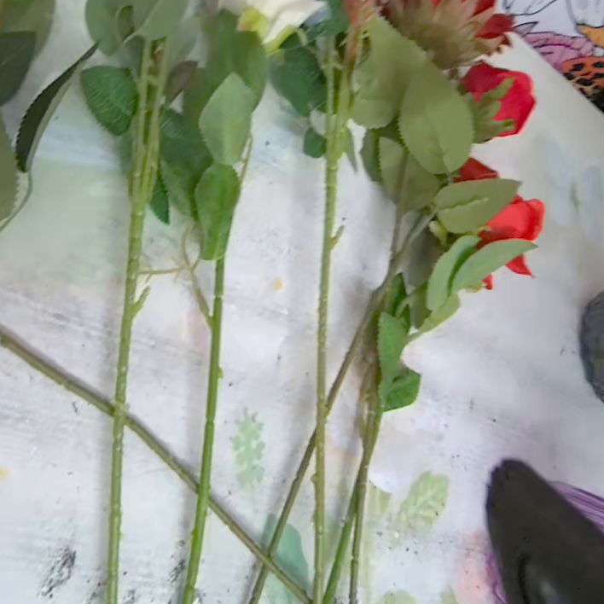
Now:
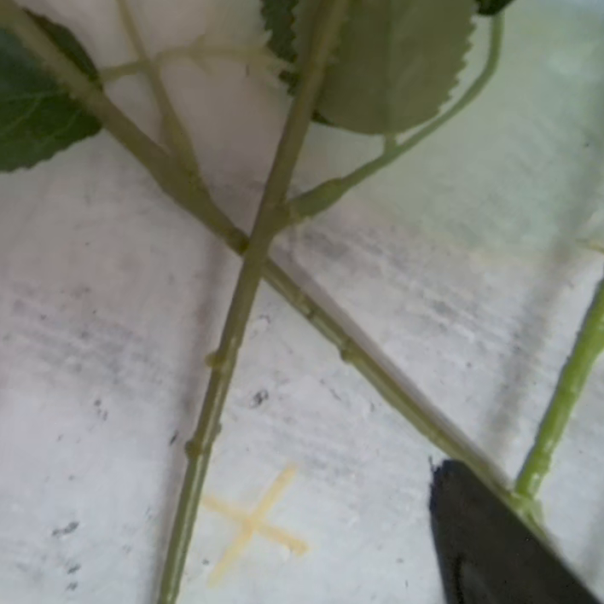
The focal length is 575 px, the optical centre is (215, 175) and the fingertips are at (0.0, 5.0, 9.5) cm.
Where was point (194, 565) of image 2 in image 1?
out of view
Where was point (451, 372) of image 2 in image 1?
[74, 351]
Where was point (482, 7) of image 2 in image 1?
[21, 169]
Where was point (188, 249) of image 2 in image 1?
out of view
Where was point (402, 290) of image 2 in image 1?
[34, 310]
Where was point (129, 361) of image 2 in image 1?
out of view
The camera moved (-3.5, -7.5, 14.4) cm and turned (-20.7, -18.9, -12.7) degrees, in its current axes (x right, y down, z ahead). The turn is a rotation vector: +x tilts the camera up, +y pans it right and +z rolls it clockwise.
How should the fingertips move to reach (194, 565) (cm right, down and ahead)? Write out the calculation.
In image 1: out of view, so can't triangulate
Depth by eye ≈ 13.1 cm
Right of the camera ≈ -0.5 cm
Down from the camera ≈ 8.3 cm
Offset = (right, down, depth) - fingertips = (-0.5, 8.3, 13.1) - (0.0, 5.0, 9.5) = (-0.5, 3.3, 3.6) cm
If I closed now, would that point be between the fingertips? no
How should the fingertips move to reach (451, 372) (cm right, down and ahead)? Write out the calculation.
In image 1: (74, 351)
Lens distortion: small
With the camera's turn undone = (74, 351) rotated by (20.7, 18.9, 12.7) degrees = (258, 124)
Disparity in y = 124 - 372 = -248 px
Pixels from centre = 124 - 175 = -51 px
Depth = (focal length · move down - pixels from centre · move ahead) / disparity = (575 · (-7.5) - (-51) · 14.4) / (-248) = (-4312.5 - (-734.4)) / (-248) = -3578.1 / (-248) = 14.4 cm
Right of the camera ≈ 5.9 cm
Down from the camera ≈ 4.6 cm
Offset = (right, down, depth) - fingertips = (5.9, 4.6, 14.4) - (0.0, 5.0, 9.5) = (5.9, -0.4, 4.9) cm
If I closed now, would that point be between the fingertips? no
